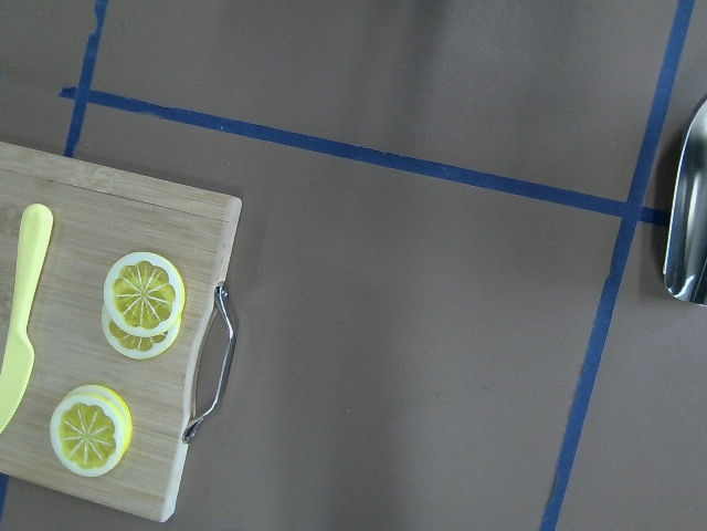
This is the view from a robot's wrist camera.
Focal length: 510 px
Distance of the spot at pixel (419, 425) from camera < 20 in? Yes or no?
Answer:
yes
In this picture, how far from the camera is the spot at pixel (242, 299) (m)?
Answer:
0.374 m
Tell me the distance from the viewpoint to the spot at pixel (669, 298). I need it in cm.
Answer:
33.8 cm
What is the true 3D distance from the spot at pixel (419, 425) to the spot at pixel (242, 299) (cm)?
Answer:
15.6 cm
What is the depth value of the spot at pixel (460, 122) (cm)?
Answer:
35.1 cm
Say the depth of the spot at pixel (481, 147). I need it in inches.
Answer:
13.8 in
